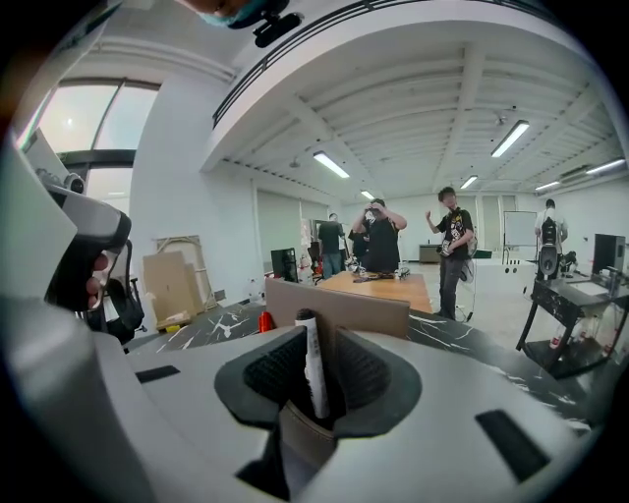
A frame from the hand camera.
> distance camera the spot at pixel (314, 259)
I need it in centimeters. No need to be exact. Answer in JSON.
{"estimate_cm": 448}
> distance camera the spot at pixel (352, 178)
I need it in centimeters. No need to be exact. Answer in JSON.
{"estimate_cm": 405}
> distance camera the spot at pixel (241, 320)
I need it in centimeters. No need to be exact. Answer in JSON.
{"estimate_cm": 38}
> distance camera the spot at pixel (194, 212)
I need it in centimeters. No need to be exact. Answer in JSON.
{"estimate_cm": 211}
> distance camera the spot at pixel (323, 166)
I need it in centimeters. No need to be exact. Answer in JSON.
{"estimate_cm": 328}
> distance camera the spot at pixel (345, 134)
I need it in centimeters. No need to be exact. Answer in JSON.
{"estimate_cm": 209}
